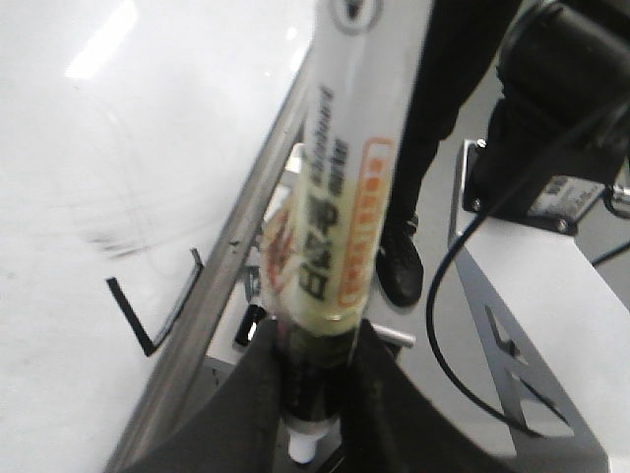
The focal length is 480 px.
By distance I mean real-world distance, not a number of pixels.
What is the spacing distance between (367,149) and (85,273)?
0.163 metres

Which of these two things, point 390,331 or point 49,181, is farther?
point 390,331

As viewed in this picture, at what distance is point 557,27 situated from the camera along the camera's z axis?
12.41 inches

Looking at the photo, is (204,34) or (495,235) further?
(495,235)

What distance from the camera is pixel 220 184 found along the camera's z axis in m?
0.262

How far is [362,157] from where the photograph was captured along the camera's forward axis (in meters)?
0.070

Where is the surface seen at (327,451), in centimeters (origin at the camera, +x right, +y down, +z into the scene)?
(0.3, 6.6, 13.7)

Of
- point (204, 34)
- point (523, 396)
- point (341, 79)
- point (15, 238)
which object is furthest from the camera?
point (523, 396)

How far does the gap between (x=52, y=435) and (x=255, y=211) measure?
140 mm

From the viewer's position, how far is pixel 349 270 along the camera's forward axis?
0.080m

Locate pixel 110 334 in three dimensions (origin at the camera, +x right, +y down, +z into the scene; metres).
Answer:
(-0.083, 0.048, 0.198)

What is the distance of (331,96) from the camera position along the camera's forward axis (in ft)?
0.220

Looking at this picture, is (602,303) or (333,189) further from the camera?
(602,303)

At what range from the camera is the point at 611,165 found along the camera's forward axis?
1.174 feet

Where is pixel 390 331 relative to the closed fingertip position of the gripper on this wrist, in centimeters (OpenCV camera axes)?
(16.9, 22.7, 98.6)

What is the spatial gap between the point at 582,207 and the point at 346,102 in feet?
1.292

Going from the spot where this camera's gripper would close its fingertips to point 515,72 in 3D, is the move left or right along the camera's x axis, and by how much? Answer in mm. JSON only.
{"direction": "right", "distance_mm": 139}

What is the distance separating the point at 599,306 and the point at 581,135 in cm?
15.3

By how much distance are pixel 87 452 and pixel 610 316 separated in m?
0.391

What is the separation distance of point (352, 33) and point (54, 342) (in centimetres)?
17.1

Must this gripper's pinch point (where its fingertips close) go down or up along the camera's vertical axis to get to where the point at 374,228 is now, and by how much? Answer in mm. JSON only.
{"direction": "up", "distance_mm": 31}

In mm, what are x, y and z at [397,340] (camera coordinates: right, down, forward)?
(182, 277, 1088)

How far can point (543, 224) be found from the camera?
41.3 cm

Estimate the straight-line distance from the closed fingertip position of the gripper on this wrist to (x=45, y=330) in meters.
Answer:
0.117

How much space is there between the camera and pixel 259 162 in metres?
0.289

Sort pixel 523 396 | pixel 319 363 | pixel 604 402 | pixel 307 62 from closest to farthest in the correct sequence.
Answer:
pixel 319 363, pixel 307 62, pixel 604 402, pixel 523 396

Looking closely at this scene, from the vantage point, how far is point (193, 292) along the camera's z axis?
0.768ft
